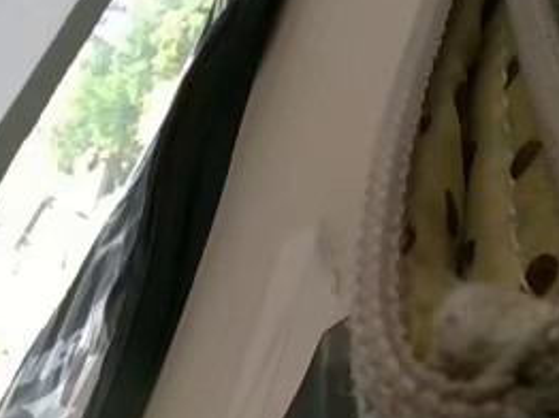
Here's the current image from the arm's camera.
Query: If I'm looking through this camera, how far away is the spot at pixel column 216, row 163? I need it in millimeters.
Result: Approx. 505 mm.
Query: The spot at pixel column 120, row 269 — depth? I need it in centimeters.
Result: Approx. 45.2 cm.
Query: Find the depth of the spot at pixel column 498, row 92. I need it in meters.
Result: Approx. 0.078 m.
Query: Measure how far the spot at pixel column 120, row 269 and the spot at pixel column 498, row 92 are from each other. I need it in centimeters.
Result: Approx. 39.0 cm.
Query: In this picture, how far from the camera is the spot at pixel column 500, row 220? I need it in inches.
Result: Approx. 2.7 in.
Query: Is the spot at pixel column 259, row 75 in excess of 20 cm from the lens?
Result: Yes.
